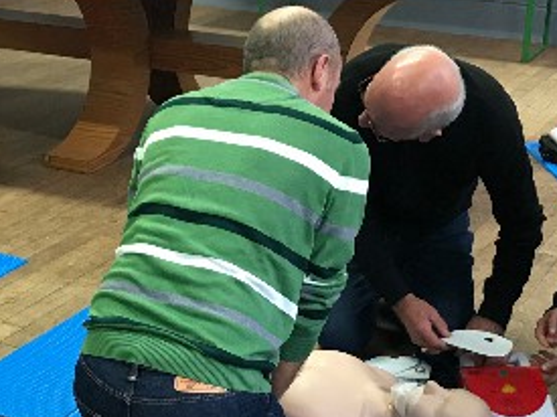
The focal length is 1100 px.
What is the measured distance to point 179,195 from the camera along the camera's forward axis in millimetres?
1561

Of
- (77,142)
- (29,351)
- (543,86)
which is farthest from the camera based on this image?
(543,86)

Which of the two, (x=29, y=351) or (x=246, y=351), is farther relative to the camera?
(x=29, y=351)

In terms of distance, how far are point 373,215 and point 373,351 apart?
0.33 metres

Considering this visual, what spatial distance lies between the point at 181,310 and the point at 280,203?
0.68ft

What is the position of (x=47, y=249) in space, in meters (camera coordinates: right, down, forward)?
(-0.64, 0.11, 3.02)

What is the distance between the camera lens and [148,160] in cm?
162

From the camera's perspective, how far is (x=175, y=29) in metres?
4.04

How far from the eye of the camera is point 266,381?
5.38 ft

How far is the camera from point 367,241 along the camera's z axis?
2268mm

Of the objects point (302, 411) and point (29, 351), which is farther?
point (29, 351)

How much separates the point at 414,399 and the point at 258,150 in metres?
0.73

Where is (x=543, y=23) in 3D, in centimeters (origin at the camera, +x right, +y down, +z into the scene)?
(135, -94, 569)

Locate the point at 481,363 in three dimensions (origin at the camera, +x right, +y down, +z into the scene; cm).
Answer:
(42, 32, 226)

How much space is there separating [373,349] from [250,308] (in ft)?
3.25

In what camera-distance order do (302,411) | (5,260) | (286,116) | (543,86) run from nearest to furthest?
(286,116)
(302,411)
(5,260)
(543,86)

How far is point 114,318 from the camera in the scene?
1596mm

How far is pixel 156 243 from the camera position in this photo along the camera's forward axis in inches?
61.8

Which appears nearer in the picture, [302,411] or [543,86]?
[302,411]

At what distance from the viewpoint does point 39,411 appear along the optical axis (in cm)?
218

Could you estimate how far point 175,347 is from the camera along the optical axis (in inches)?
60.8

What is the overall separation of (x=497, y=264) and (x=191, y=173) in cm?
104

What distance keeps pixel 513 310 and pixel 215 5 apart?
13.9 feet
